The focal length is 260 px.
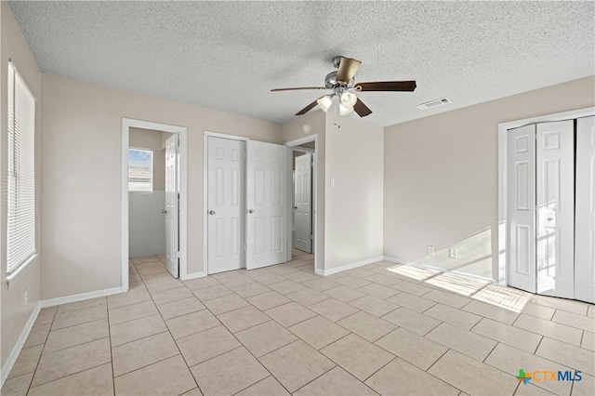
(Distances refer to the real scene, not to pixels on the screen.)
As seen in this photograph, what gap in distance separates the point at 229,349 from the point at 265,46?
2.56m

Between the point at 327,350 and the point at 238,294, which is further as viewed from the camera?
the point at 238,294

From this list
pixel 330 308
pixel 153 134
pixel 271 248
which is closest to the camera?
pixel 330 308

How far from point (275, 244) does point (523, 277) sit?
351cm

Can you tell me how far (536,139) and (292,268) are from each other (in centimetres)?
375

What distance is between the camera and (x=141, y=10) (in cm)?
189

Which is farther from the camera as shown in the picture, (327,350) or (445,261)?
(445,261)

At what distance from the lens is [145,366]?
6.11 ft

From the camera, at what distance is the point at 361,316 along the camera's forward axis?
2645 millimetres

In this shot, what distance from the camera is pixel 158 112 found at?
3555 mm

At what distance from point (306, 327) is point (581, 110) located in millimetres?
3755

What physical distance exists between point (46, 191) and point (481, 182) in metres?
5.36

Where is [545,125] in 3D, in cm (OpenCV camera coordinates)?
(297, -88, 314)

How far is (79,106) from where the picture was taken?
3020mm

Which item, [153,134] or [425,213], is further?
[153,134]

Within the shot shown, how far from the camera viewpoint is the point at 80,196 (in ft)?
9.92

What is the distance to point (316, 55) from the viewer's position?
242cm

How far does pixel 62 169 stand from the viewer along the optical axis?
9.59 feet

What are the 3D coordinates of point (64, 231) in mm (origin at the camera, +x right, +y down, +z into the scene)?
(-2605, 380, 2926)

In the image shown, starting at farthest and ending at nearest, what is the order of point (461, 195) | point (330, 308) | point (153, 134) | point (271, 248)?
1. point (153, 134)
2. point (271, 248)
3. point (461, 195)
4. point (330, 308)

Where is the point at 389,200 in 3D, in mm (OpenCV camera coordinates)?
(1693, 43, 4836)

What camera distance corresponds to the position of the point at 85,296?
3.03m

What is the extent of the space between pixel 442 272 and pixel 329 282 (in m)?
1.85
